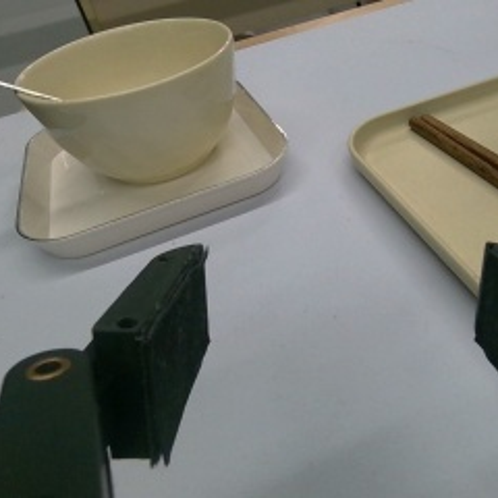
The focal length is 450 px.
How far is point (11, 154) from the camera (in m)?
0.338
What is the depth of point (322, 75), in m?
0.359
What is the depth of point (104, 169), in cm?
24.9
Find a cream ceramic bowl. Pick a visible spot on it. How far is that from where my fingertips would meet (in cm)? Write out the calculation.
Where the fingertips would meet: at (333, 278), depth ≈ 11.4 cm
Cream ceramic bowl: at (164, 121), depth ≈ 22.7 cm
Ahead = object depth - fingertip depth = 22.7 - 11.4 = 11.3 cm
Right of the fingertips ≈ -7.6 cm
Down from the fingertips ≈ -7.2 cm
Distance = sqrt(ahead^2 + right^2 + down^2) = sqrt(11.3^2 + (-7.6)^2 + (-7.2)^2) = 15.4 cm
